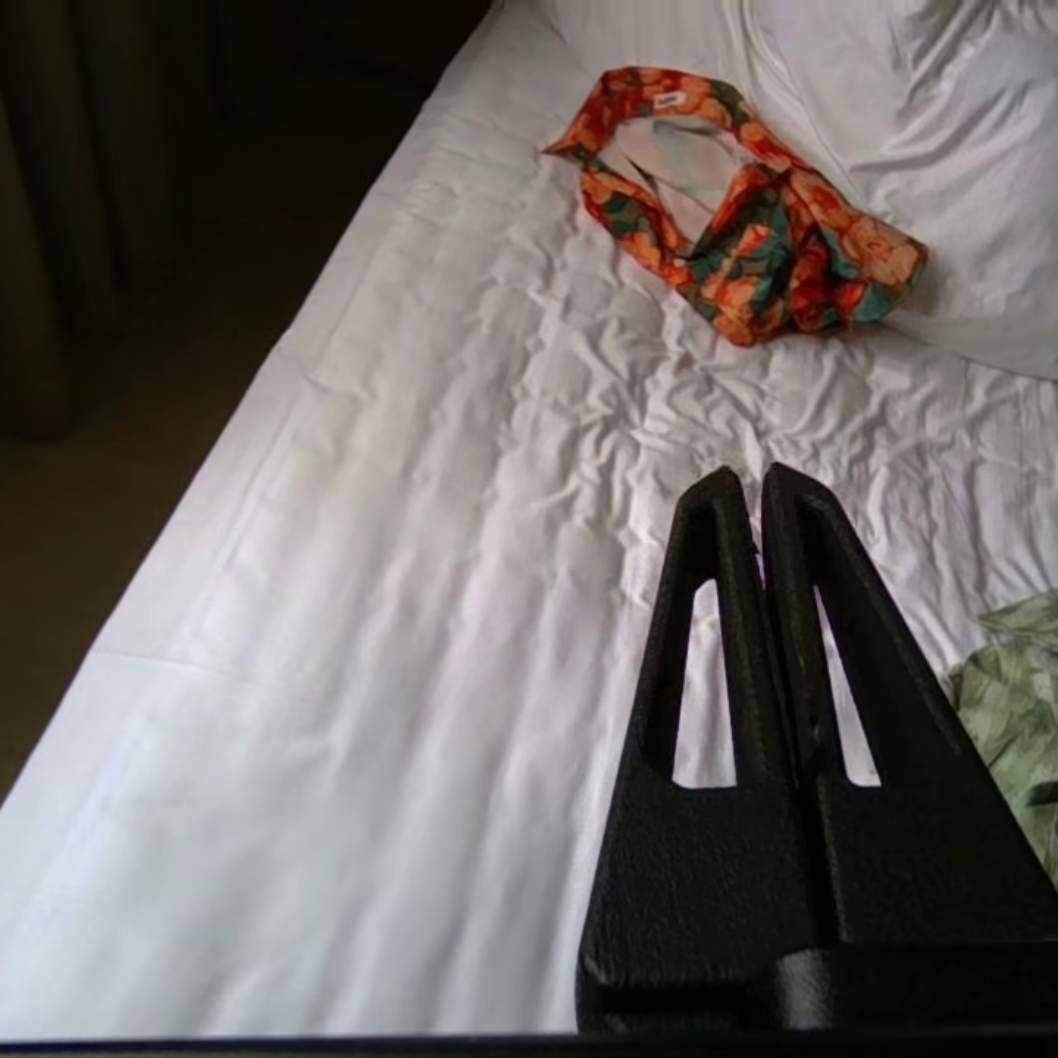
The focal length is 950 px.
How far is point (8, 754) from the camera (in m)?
1.052
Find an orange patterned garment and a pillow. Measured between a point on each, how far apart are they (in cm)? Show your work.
Orange patterned garment: at (794, 262), depth ≈ 101.6 cm
Pillow: at (1023, 137), depth ≈ 103.1 cm
Offset across the image ≈ 29.2 cm
Depth offset = 103.1 − 101.6 = 1.5 cm
Straight-line distance = √(offset across the image² + depth offset²) = √(29.2² + 1.5²) = 29.2 cm
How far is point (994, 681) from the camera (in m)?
0.836
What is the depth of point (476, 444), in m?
0.848
